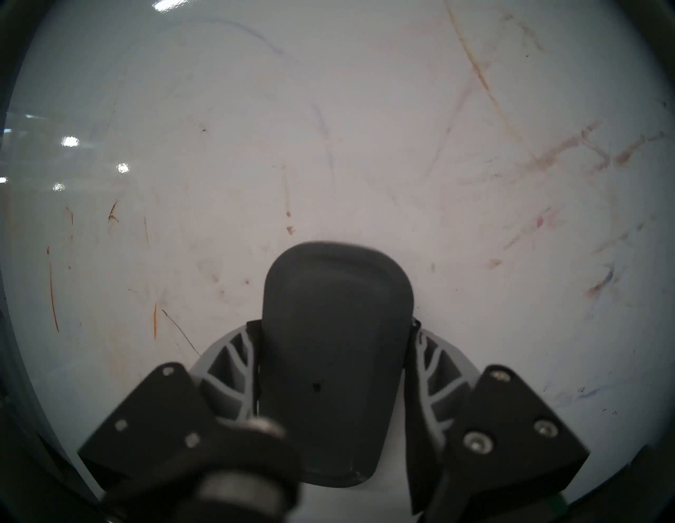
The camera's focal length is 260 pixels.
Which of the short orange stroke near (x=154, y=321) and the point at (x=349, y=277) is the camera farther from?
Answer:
The short orange stroke near (x=154, y=321)
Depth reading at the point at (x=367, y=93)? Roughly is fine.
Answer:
0.11 m
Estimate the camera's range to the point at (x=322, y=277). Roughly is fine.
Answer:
0.09 m
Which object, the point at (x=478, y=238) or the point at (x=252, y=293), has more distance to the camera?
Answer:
The point at (x=252, y=293)
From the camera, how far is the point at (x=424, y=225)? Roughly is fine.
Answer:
0.11 m
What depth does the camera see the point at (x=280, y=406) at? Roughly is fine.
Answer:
0.10 m
